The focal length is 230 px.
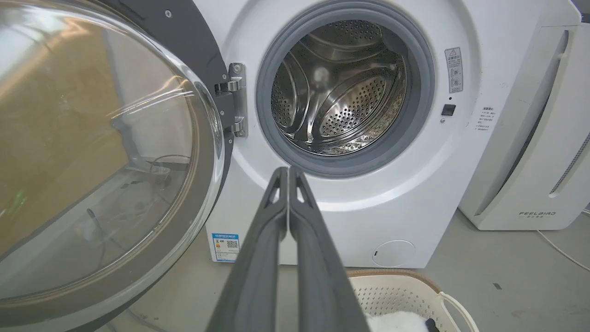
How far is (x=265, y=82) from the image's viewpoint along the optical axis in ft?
1.372

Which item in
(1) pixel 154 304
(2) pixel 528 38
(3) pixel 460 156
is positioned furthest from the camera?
(1) pixel 154 304

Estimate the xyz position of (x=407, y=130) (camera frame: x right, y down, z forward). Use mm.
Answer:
(237, -62, 455)

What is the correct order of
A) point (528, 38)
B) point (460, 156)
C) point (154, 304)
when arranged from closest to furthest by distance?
point (528, 38) → point (460, 156) → point (154, 304)

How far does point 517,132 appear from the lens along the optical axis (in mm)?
645

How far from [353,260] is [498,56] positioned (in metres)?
0.552

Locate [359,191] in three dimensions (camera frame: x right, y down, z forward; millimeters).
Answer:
(158, 72, 525)

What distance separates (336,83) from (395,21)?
40.9cm

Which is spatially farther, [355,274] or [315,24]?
[355,274]

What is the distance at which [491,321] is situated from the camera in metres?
0.527

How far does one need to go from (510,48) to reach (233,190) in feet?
1.928

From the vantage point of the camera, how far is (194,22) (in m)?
0.287

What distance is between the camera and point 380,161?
19.20 inches

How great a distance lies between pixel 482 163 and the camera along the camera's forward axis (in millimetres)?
773

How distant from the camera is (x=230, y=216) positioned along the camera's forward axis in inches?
21.56

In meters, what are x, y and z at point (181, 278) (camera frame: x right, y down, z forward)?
(-0.307, 0.329, 0.620)

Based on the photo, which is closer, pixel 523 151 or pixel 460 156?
pixel 460 156

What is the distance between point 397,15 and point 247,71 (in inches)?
10.65

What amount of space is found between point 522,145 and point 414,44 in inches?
22.76

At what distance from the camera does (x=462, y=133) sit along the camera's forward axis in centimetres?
43.5

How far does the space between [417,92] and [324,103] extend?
0.402 m

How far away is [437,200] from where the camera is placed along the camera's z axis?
1.681 ft

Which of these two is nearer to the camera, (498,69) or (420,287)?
(498,69)
